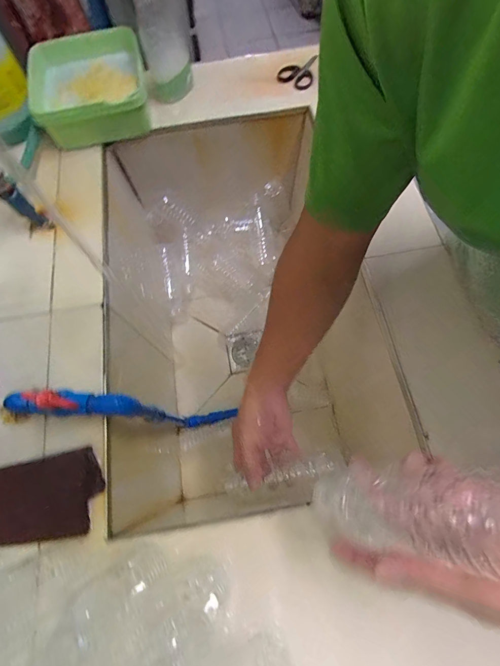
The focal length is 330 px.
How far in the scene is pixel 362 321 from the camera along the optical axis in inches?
30.60

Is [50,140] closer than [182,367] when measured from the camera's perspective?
Yes

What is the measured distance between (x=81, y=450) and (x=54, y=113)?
518mm

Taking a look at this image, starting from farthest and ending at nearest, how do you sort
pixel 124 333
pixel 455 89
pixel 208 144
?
pixel 124 333 → pixel 208 144 → pixel 455 89

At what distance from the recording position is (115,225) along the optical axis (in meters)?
0.675

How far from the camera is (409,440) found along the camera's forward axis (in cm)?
71.7

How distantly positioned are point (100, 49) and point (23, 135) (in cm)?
20.4

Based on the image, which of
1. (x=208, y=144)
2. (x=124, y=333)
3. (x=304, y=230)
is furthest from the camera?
(x=124, y=333)

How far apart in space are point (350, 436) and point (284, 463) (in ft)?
1.118

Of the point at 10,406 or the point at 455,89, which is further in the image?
the point at 10,406

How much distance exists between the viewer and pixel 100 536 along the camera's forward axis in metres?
0.370

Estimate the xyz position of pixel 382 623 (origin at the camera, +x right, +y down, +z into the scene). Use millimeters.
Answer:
(175, 385, 432)

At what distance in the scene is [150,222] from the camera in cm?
73.7

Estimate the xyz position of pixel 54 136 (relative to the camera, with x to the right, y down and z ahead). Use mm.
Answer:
(-324, -326, 540)

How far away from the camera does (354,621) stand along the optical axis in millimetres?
428

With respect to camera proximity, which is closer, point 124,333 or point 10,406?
point 10,406

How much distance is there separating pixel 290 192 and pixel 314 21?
169.9cm

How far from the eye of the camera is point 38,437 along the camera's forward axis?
0.412 meters

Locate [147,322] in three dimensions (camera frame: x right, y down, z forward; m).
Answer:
(-0.246, -0.026, 0.782)

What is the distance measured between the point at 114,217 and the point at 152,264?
138mm

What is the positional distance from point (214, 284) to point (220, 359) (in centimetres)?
19.4

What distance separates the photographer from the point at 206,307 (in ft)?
2.739

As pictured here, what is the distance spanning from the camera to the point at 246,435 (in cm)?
45.2
